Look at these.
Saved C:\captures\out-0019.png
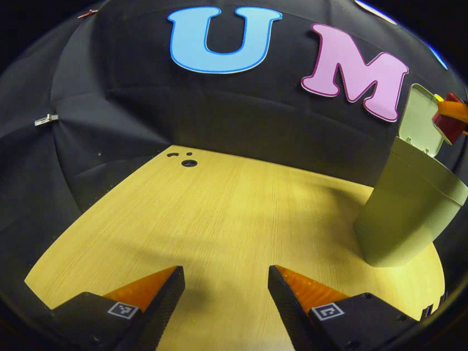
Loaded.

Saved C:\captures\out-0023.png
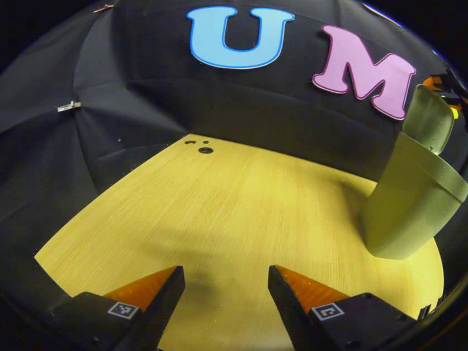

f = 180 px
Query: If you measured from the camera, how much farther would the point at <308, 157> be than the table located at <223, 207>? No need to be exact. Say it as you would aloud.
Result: two hundred sixty millimetres
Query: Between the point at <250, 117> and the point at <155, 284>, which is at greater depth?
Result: the point at <250, 117>
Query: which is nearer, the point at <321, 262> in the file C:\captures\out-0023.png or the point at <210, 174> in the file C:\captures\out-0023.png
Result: the point at <321, 262> in the file C:\captures\out-0023.png
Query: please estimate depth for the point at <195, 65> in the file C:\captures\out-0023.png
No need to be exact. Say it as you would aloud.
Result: four hundred ninety-two millimetres
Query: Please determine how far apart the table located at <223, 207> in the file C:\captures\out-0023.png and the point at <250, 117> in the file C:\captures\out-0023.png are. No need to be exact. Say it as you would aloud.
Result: three hundred ninety-two millimetres
